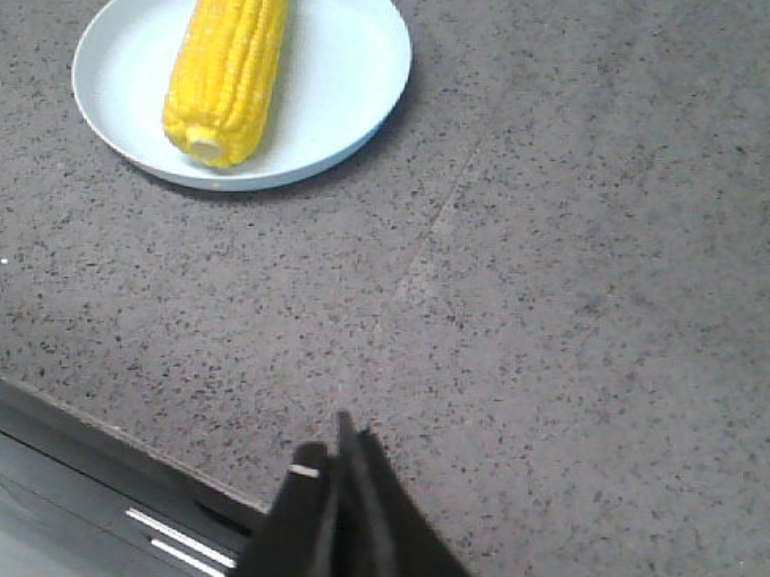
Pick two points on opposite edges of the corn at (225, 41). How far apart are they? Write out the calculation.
Physical size ~ 4.8 cm
Opposite edges: (186, 34), (279, 52)
Size in pixels = sqrt((279 - 186)**2 + (52 - 34)**2) = 95 px
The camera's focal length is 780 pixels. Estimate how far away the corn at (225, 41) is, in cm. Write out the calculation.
Depth = focal length * physical size / size in pixels = 780 * 4.8 / 95 = 39.4 cm
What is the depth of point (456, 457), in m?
0.316
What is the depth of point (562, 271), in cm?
36.5
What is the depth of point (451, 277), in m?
0.365
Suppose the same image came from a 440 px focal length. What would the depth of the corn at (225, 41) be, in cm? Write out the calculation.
Depth = focal length * physical size / size in pixels = 440 * 4.8 / 95 = 22.2 cm
